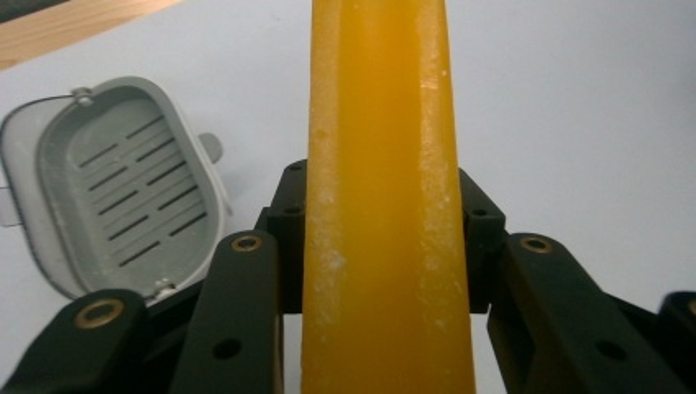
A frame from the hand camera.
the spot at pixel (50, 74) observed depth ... 24.7 cm
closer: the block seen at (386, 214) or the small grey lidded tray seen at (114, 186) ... The block
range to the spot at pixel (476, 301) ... 8.5 cm
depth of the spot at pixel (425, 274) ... 7.1 cm
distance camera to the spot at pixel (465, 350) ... 6.8 cm
